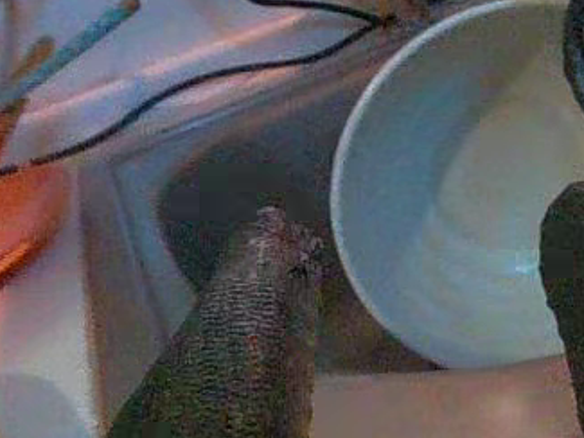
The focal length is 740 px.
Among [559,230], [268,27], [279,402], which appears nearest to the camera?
[279,402]

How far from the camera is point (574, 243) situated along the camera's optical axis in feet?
0.295

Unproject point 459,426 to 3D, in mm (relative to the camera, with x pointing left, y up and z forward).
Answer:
(-34, -43, 147)

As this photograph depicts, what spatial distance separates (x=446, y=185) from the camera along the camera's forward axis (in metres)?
0.322

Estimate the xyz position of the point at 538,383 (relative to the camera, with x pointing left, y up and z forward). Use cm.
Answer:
(-5.2, -3.5, 14.9)

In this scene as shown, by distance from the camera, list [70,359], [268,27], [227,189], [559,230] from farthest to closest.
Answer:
[268,27]
[227,189]
[70,359]
[559,230]

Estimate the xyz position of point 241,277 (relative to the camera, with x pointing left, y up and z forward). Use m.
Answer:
(0.005, -0.007, 0.081)

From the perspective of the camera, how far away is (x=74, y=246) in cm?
34.7

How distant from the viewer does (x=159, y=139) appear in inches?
18.80

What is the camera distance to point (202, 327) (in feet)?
0.243

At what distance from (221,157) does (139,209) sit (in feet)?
0.309

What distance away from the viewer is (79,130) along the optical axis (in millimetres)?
528

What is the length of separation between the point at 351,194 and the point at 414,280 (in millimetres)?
51

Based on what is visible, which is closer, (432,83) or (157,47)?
(432,83)

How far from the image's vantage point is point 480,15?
0.866 feet

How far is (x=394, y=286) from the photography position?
0.308 metres

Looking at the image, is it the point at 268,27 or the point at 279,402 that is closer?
the point at 279,402

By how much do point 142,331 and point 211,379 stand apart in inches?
7.13

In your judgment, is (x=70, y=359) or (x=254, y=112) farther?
(x=254, y=112)

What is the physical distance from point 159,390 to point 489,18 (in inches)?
9.21

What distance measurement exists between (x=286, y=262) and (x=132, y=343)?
0.529 ft

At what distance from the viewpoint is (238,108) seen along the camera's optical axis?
48.8cm

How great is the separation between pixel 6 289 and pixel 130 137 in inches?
8.12
